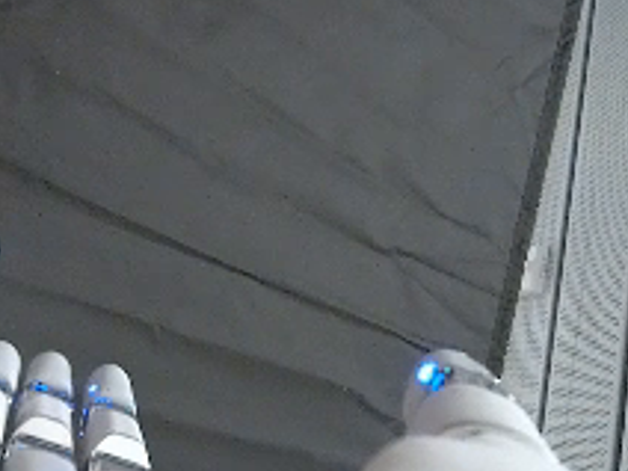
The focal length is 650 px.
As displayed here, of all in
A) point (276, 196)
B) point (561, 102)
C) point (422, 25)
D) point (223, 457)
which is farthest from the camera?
point (561, 102)

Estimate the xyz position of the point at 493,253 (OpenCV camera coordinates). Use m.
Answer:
(0.224, 0.029, 0.948)

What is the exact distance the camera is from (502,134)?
3.197 ft

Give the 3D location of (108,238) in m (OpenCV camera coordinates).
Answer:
(-0.210, 0.002, 0.641)

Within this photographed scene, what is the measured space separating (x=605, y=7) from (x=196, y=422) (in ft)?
5.466

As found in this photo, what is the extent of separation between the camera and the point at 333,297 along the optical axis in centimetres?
80.1

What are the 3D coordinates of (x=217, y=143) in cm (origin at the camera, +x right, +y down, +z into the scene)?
(-11.2, -9.2, 74.1)

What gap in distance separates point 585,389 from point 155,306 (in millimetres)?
1235

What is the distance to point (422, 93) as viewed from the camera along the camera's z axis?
0.914m

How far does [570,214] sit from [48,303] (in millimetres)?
1489

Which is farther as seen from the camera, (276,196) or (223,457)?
(276,196)

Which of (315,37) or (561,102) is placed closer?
(315,37)

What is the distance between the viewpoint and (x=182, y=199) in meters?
0.703

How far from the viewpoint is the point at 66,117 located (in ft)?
2.084

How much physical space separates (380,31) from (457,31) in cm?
11.9

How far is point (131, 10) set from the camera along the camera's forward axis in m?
0.702

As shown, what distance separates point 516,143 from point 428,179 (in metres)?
0.153

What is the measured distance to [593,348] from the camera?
5.332 feet

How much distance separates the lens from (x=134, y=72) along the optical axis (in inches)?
27.29

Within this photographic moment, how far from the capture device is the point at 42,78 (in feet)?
2.055

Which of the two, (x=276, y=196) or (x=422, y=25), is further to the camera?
(x=422, y=25)

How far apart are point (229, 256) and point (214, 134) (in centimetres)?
12.5

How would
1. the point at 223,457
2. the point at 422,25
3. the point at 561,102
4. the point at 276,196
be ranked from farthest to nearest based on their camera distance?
the point at 561,102
the point at 422,25
the point at 276,196
the point at 223,457
